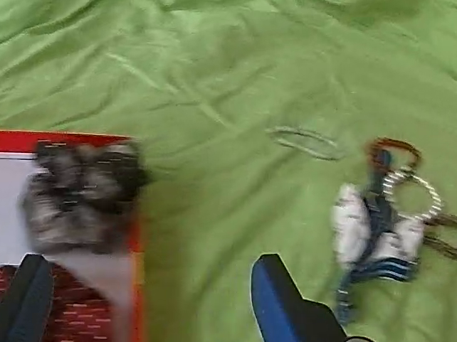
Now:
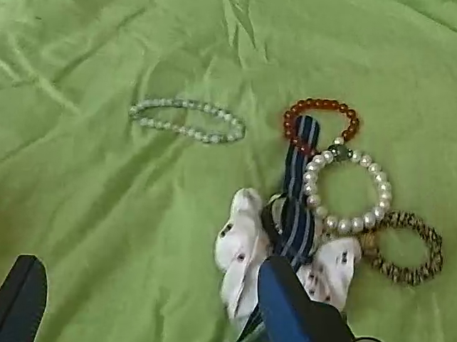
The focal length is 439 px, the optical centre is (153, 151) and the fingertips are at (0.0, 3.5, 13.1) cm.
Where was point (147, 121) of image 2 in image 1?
[280, 139]
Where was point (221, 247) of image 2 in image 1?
[336, 215]
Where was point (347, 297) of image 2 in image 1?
[416, 256]
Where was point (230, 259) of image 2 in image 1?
[346, 218]
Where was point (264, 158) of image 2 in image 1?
[358, 171]
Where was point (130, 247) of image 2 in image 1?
[276, 213]
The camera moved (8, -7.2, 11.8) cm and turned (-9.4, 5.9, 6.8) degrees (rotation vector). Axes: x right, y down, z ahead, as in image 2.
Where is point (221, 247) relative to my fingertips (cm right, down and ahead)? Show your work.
Match in image 1: (336, 215)
Lens distortion: large, but it has little effect on this depth
Without the rotation = (336, 215) rotated by (9.4, -5.9, -6.8) degrees = (286, 123)
Disparity in y = 123 - 247 = -124 px
Pixels from centre = 123 - 151 = -28 px
Depth = (focal length × move down - pixels from centre × move ahead) / disparity = (439 × (-7.2) - (-28) × 11.8) / (-124) = (-3160.8 - (-330.4)) / (-124) = -2830.4 / (-124) = 22.8 cm
Right of the camera ≈ 3.6 cm
Down from the camera ≈ 5.2 cm
From the fingertips = (right, down, depth) - fingertips = (3.6, 5.2, 22.8) - (0.0, 3.5, 13.1) = (3.6, 1.7, 9.7) cm
Between the fingers? no
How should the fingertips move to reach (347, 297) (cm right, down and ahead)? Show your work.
Match in image 1: (416, 256)
Lens distortion: large, but it has little effect on this depth
Without the rotation = (416, 256) rotated by (9.4, -5.9, -6.8) degrees = (359, 152)
Disparity in y = 152 - 297 = -145 px
Pixels from centre = 152 - 151 = 1 px
Depth = (focal length × move down - pixels from centre × move ahead) / disparity = (439 × (-7.2) - 1 × 11.8) / (-145) = (-3160.8 - 11.8) / (-145) = -3172.6 / (-145) = 21.9 cm
Right of the camera ≈ 10.8 cm
Down from the camera ≈ 8.2 cm
From the fingertips = (right, down, depth) - fingertips = (10.8, 8.2, 21.9) - (0.0, 3.5, 13.1) = (10.8, 4.7, 8.8) cm
Between the fingers? no
